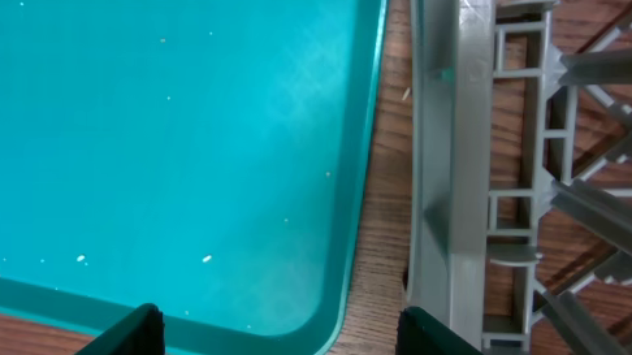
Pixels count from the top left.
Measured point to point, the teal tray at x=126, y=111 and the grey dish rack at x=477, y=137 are 191 millimeters apart.
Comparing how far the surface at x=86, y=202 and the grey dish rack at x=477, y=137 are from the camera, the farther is the surface at x=86, y=202.
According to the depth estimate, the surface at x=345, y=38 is 206 millimeters from the camera.
